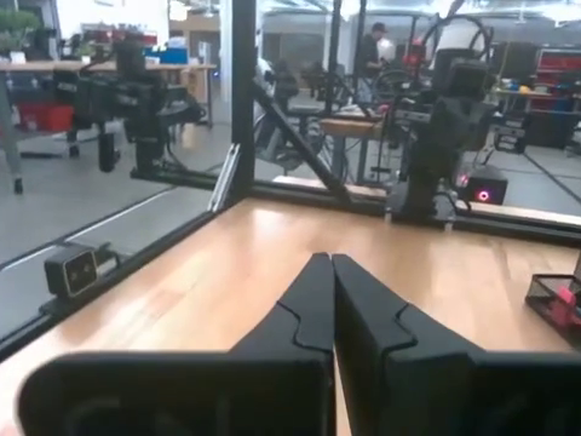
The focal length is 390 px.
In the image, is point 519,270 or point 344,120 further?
point 344,120

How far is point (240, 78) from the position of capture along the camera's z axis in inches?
29.22

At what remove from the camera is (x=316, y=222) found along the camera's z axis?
71.0cm

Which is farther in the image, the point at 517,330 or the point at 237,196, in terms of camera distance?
the point at 237,196

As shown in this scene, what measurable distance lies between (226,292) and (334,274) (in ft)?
1.340

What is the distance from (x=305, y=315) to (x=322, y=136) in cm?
219.1

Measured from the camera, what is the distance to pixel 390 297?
7.9 centimetres

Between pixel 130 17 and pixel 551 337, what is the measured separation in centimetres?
529.5

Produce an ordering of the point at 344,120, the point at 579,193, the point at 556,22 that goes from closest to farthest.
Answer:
the point at 344,120
the point at 579,193
the point at 556,22

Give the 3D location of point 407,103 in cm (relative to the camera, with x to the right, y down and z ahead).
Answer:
(16.4, -16.0, 55.1)

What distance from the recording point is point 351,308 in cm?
8.0

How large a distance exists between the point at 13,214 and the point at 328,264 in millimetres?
3395

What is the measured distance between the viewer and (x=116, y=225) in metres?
2.714

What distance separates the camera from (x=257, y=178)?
2.831 ft

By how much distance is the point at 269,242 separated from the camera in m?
0.625

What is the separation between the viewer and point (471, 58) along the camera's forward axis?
56.1 centimetres

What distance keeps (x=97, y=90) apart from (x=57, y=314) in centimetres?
51.0

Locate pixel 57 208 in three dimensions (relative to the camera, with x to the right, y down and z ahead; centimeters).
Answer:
(-177.3, -7.0, 299.1)

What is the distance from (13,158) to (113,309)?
3.425 meters

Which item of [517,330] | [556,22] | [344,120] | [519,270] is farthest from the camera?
[556,22]

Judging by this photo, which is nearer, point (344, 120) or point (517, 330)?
point (517, 330)

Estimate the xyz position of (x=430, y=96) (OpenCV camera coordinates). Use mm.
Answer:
(197, -171, 552)

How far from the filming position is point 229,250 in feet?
1.954
